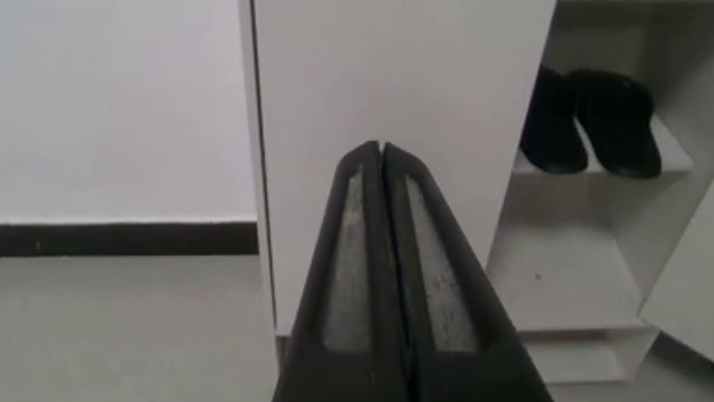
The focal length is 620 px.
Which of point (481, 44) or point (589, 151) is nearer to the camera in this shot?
point (481, 44)

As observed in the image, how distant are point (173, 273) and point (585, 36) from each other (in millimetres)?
681

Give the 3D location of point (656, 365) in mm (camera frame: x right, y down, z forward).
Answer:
(434, 238, 915)

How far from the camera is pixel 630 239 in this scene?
836 mm

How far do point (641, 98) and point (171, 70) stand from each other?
1.881 feet

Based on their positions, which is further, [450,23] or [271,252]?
[271,252]

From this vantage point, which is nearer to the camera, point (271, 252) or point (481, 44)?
point (481, 44)

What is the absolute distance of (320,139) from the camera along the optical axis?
1.766ft

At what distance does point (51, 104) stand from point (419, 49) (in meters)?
0.549

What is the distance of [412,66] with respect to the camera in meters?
0.502

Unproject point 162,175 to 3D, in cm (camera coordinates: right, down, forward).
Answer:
(-28.4, -3.7, 89.0)

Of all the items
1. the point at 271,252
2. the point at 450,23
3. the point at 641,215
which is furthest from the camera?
the point at 641,215

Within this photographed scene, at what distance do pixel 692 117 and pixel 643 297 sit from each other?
0.788ft

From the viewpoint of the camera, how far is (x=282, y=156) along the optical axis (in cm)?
54.5

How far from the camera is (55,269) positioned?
950 millimetres

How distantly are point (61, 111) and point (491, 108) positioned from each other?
57.9cm

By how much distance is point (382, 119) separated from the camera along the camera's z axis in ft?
1.750

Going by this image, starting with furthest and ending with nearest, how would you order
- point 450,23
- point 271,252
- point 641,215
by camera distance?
point 641,215 > point 271,252 > point 450,23

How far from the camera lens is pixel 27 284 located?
928mm

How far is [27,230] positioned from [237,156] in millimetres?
359

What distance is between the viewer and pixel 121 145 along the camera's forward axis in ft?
2.789

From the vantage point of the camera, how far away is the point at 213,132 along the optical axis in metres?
0.847

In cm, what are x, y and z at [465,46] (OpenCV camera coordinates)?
(8.6, -12.4, 49.5)
